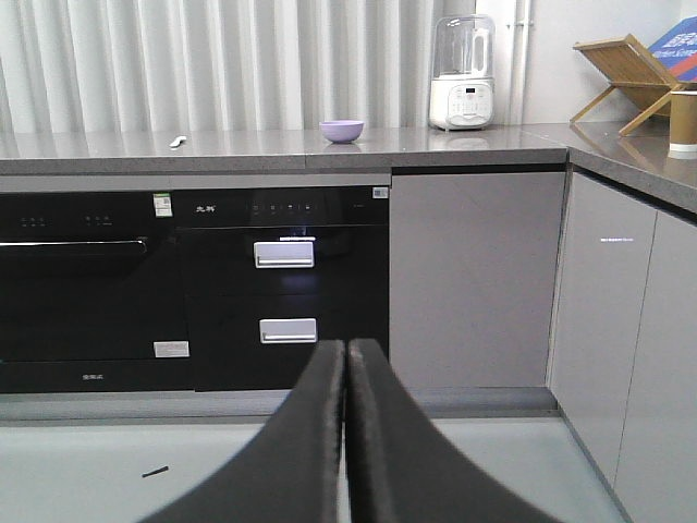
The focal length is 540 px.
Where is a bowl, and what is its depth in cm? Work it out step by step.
Location: (341, 129)
Edge pixels: (321, 131), (362, 131)
Apparent size = 362 − 321 = 41 px
True size ≈ 11.7 cm
Depth = focal length × true size / apparent size = 540 × 11.7 / 41 = 154.1 cm
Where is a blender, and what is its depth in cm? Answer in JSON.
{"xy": [465, 74], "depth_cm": 180.1}
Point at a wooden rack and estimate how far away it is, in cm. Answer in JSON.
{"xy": [626, 68], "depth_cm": 166.6}
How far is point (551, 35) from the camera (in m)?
1.902
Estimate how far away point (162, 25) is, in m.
1.961
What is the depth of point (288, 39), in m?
1.923
